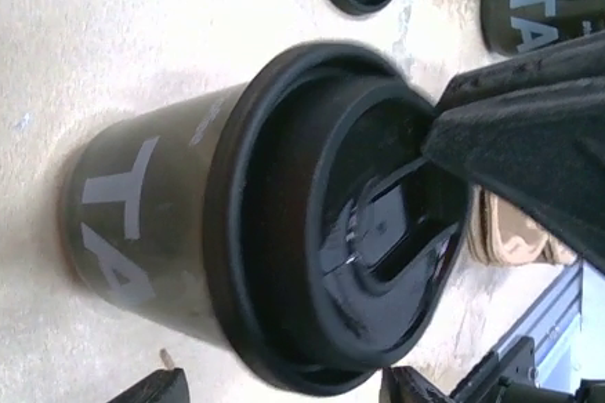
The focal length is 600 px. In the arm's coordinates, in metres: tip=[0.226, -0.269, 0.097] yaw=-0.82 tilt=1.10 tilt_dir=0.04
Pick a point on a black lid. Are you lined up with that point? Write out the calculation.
Black lid: pixel (334, 214)
Where the gripper would land if it went straight down: (285, 379)
Offset right in the image: about -0.004 m
Offset up in the image: about 0.041 m
Image right, in the arm's axes = (cos(yaw), sin(yaw)) = (cos(-0.82), sin(-0.82)) = (0.682, -0.731)
Image up, in the arm's axes = (-sin(yaw), cos(yaw)) = (0.731, 0.682)
Move = offset right * image right + offset up * image up = -0.004 * (0.682, -0.731) + 0.041 * (0.731, 0.682) = (0.027, 0.031) m
New position = tip + move = (0.226, -0.269) + (0.027, 0.031) = (0.253, -0.238) m
Length of the move = sqrt(0.027^2 + 0.031^2) = 0.041 m
Lined up (within 0.02 m)? 0.041 >= 0.02, so no
